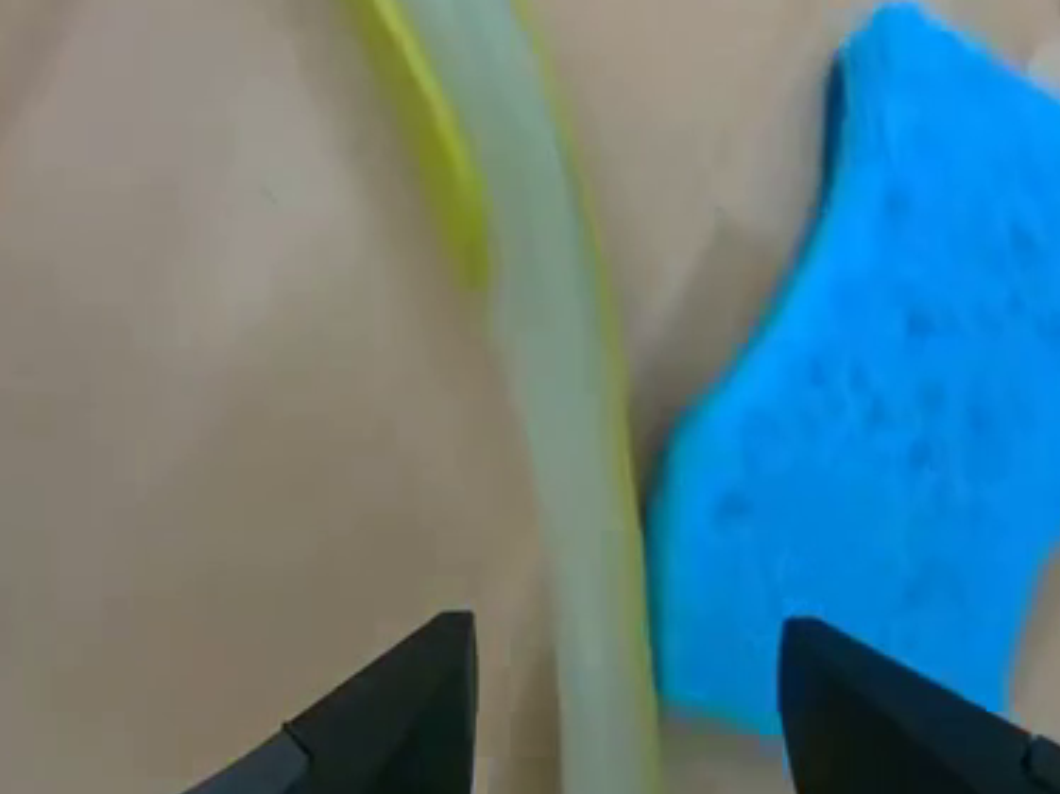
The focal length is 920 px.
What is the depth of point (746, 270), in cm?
14.0
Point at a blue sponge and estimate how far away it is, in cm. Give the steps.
Location: (885, 463)
Opposite edges: (771, 733), (1048, 95)
Size in pixels = √((1048 - 771)² + (733 - 95)²) = 696 px
Actual size ≈ 10.4 cm
Depth = focal length × actual size / size in pixels = 920 × 10.4 / 696 = 13.7 cm
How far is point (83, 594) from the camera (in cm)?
10.9
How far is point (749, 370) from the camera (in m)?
0.13
